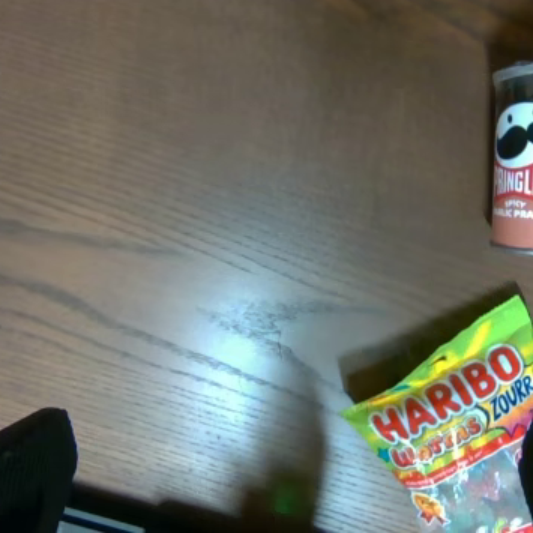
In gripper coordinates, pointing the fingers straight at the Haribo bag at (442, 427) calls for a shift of 100 mm right and 169 mm down.
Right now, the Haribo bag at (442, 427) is 262 mm from the gripper tips.
